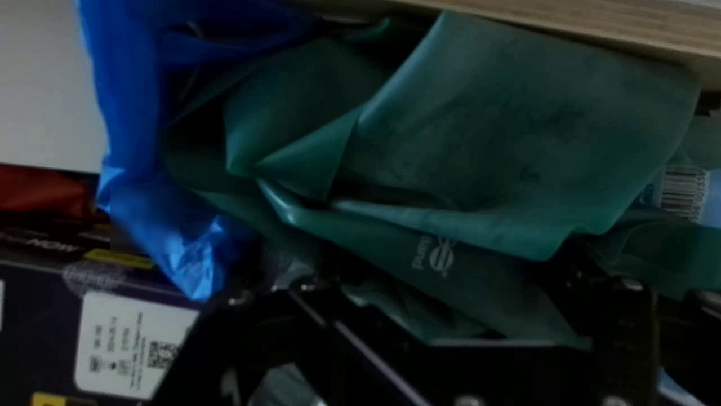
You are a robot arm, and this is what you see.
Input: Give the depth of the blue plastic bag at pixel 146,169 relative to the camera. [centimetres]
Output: 15.4 cm.
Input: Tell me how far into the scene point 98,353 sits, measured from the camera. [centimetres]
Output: 14.5 cm.
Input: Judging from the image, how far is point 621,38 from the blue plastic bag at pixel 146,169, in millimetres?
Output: 165 mm.
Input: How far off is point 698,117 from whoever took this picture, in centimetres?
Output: 15.2 cm.
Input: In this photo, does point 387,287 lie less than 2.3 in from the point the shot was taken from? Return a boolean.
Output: False
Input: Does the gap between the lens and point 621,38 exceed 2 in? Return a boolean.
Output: True
